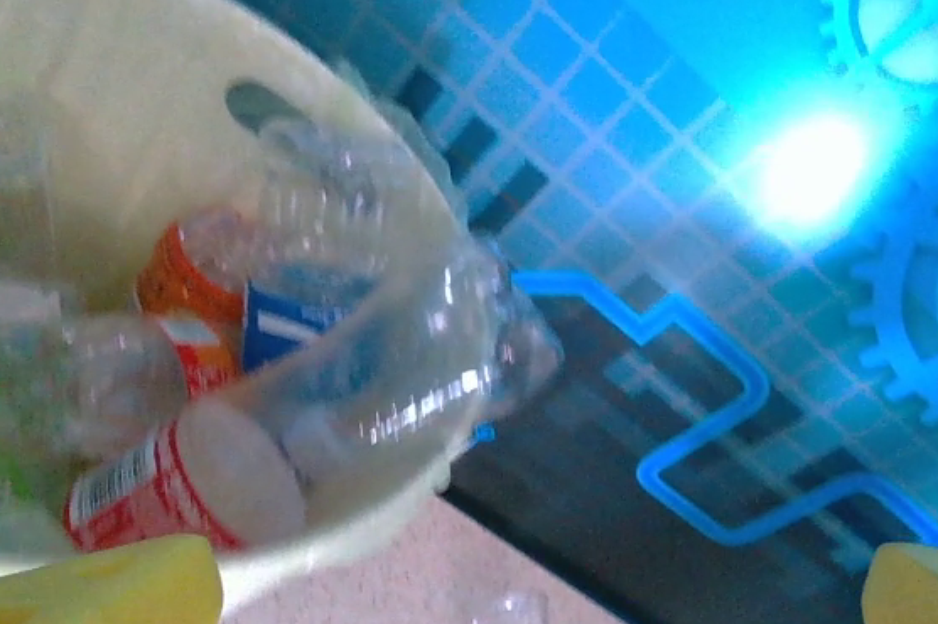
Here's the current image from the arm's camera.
- distance from camera to the red-labelled bottle at pixel (135,488) (cm): 20
- the red-labelled bottle at pixel (135,488) side-to-side offset (cm): 12 to the left
